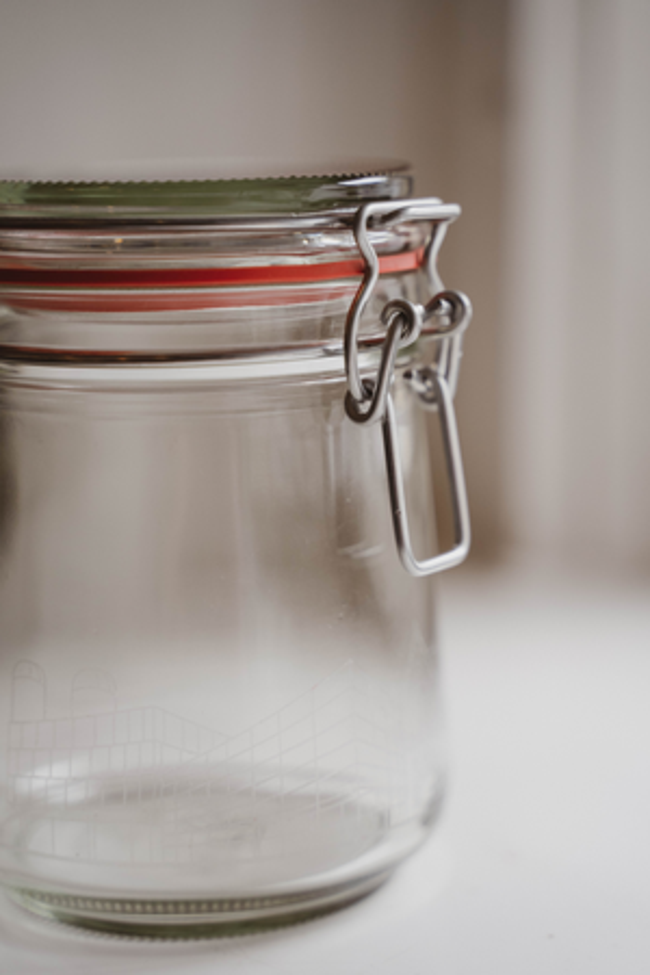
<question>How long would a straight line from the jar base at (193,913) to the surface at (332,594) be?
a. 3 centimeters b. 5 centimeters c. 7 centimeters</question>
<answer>c.</answer>
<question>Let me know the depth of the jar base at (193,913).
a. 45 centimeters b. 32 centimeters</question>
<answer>b.</answer>
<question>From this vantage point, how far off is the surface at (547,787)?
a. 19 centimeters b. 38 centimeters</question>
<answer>b.</answer>
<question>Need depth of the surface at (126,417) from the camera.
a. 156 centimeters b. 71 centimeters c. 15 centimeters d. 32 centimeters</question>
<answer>d.</answer>
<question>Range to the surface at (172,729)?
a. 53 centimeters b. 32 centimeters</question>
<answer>b.</answer>
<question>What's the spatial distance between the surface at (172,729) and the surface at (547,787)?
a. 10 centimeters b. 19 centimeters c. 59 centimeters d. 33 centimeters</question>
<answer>a.</answer>
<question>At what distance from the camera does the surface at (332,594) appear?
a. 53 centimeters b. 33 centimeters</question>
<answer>b.</answer>
